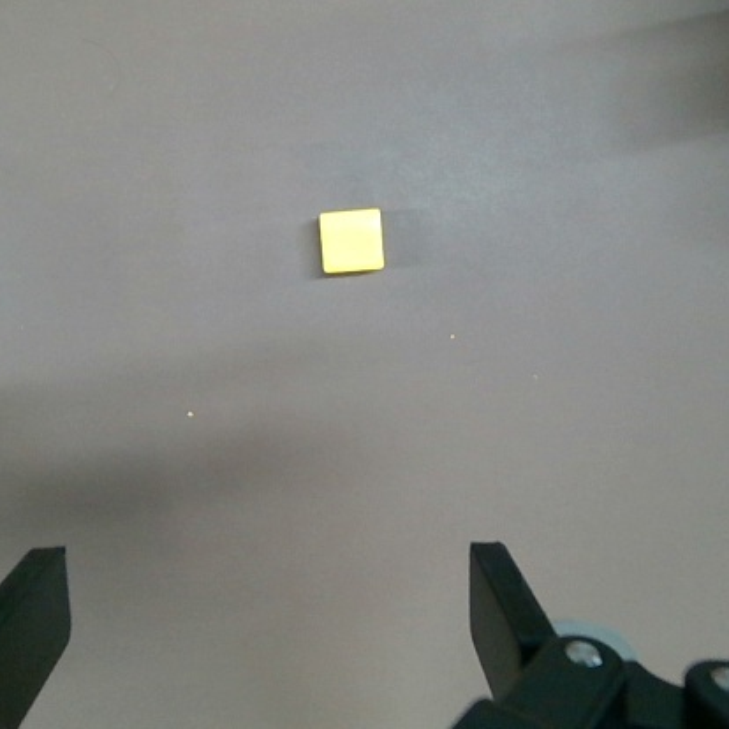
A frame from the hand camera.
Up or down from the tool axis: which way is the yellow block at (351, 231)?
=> Go up.
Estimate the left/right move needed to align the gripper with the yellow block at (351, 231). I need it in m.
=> It comes to 0.045 metres right.
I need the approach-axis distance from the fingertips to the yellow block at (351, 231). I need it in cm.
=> About 40.9 centimetres along the axis.
